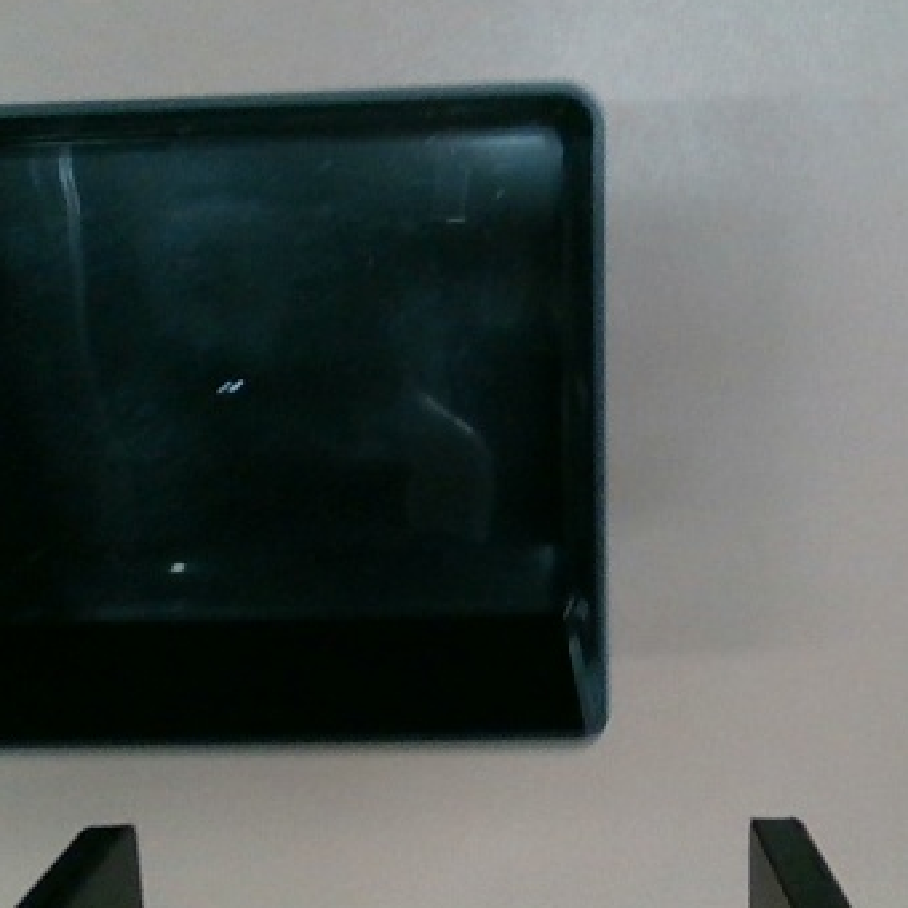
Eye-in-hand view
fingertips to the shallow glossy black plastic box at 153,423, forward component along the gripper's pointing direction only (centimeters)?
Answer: 30.9
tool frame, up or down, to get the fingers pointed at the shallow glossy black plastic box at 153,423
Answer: up
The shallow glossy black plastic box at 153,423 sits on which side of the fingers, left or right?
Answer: left
